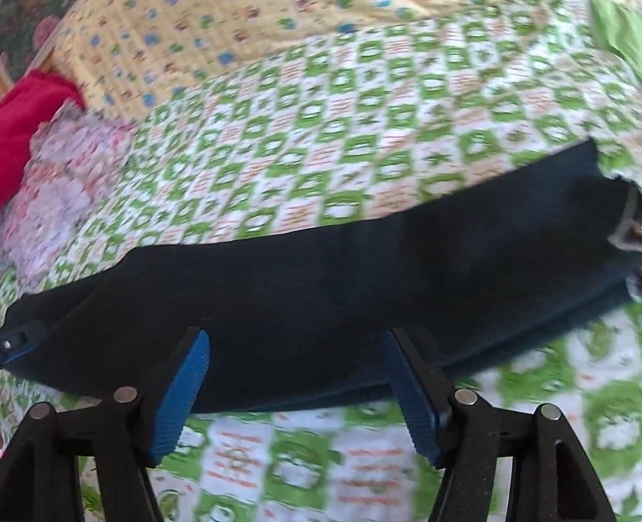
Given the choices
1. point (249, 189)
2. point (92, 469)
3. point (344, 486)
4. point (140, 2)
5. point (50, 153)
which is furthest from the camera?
point (50, 153)

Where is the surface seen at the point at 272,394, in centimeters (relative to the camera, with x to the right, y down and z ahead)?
(-2.7, 7.6, 16.7)

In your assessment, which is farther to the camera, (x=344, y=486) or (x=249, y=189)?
(x=249, y=189)

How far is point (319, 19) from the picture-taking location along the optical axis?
0.41 m

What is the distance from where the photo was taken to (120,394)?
6.6 cm

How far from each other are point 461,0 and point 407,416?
561 millimetres

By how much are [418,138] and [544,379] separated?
0.25 meters

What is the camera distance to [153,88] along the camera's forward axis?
523mm

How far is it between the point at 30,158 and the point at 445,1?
0.86 meters

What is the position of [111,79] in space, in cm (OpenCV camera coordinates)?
(-45.3, -39.8, 49.9)

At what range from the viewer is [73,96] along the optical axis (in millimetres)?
488

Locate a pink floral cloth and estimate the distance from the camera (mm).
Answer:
(61,178), 467 mm

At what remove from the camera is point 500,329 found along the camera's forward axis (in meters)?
0.14

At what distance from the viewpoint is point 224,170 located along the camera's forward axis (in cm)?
37.5

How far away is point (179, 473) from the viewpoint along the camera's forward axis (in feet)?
0.50

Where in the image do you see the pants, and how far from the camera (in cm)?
(350,271), 20.6 cm

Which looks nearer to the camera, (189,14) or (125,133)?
(189,14)

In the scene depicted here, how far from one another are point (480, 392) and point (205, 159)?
0.42m

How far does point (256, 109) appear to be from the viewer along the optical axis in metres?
0.42
